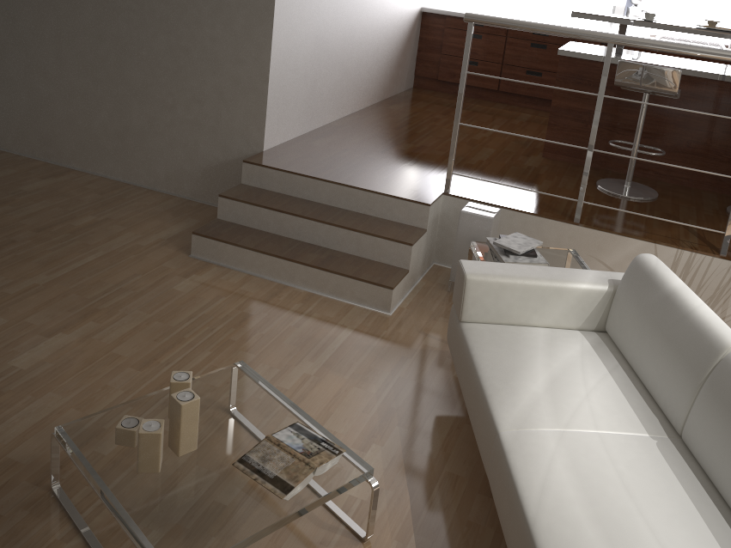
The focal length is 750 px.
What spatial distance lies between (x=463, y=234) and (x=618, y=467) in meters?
1.91

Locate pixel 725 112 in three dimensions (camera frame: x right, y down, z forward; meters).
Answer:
(2.37, -1.04, 4.81)

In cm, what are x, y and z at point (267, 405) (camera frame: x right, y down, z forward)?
(-34, 44, 271)

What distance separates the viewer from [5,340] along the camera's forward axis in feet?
11.0

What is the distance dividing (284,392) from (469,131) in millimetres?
3262

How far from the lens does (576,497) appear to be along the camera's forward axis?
224cm

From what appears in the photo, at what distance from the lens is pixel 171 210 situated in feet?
16.0

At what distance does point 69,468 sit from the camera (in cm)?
271

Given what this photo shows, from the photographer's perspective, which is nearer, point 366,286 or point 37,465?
point 37,465

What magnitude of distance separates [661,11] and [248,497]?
246 inches

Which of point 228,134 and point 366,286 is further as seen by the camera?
point 228,134

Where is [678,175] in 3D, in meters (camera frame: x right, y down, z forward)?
(2.13, -0.66, 5.07)

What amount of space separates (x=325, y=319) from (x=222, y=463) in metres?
1.45

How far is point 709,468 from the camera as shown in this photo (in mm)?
2367

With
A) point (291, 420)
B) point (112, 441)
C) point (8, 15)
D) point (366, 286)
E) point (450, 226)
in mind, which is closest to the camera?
point (112, 441)

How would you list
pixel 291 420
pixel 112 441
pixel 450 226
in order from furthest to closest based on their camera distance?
1. pixel 450 226
2. pixel 291 420
3. pixel 112 441

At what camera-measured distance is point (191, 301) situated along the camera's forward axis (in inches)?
151

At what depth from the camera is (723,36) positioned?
14.7 ft

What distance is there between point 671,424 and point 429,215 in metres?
1.91

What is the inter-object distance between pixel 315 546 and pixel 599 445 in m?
0.93

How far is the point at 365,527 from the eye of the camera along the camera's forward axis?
2.62 metres

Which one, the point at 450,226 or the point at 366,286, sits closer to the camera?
the point at 366,286

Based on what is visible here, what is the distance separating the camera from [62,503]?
8.39 feet
